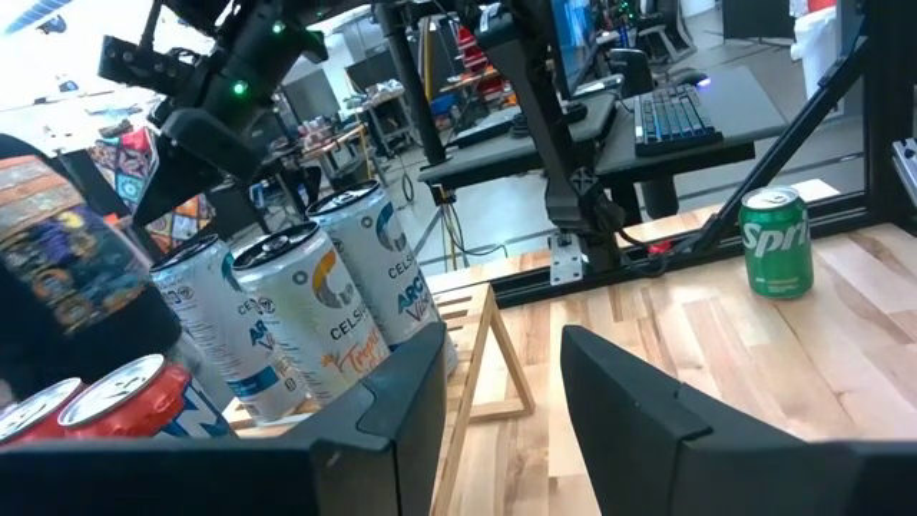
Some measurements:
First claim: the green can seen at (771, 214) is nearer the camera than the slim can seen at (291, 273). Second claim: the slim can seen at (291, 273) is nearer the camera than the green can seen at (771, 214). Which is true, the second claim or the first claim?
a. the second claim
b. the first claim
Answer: a. the second claim
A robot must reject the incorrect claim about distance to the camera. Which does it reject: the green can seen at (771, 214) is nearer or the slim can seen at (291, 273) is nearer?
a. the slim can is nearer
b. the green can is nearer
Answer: b. the green can is nearer
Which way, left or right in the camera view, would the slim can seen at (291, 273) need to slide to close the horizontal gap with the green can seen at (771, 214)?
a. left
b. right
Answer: b. right
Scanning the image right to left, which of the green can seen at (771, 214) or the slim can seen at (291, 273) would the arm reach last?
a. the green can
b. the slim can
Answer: b. the slim can
